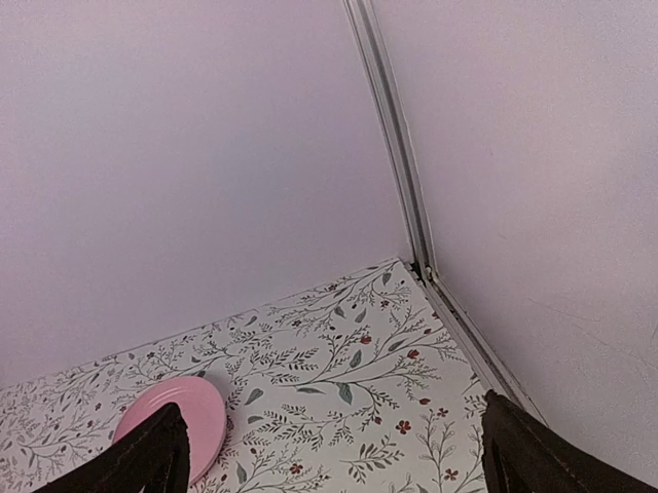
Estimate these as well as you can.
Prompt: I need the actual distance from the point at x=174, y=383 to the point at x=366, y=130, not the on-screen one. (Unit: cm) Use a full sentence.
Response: The distance of the point at x=174, y=383 from the point at x=366, y=130 is about 48.0 centimetres.

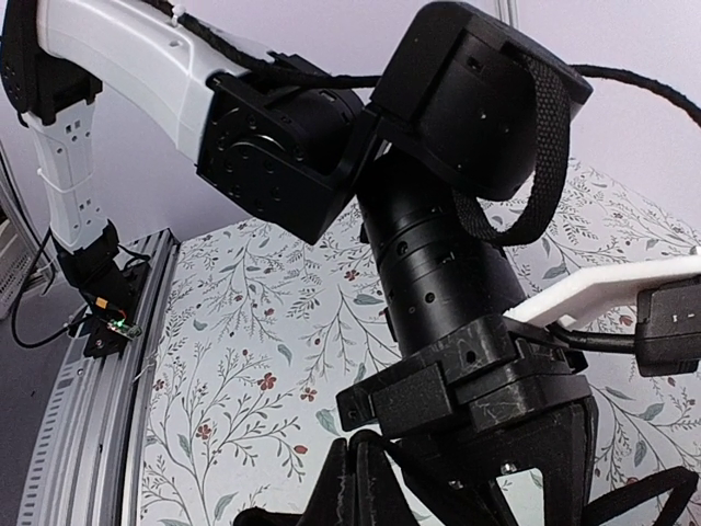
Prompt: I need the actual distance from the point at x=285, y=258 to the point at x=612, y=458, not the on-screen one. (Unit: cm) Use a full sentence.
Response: The distance of the point at x=285, y=258 from the point at x=612, y=458 is about 43.4 centimetres.

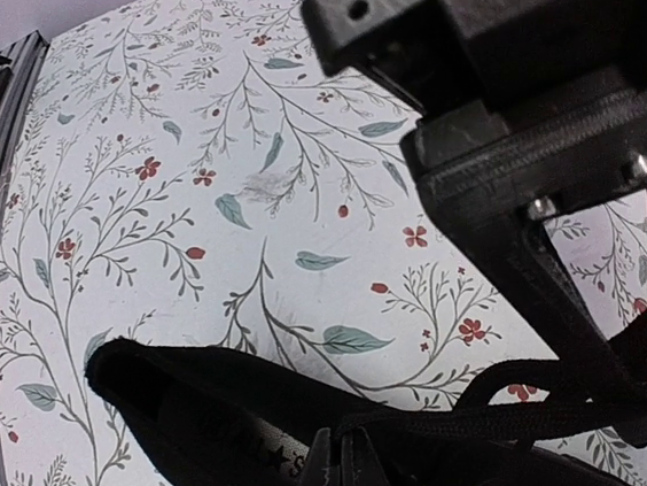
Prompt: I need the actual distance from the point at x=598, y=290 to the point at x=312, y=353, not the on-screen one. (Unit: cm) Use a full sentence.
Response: The distance of the point at x=598, y=290 from the point at x=312, y=353 is about 15.9 centimetres.

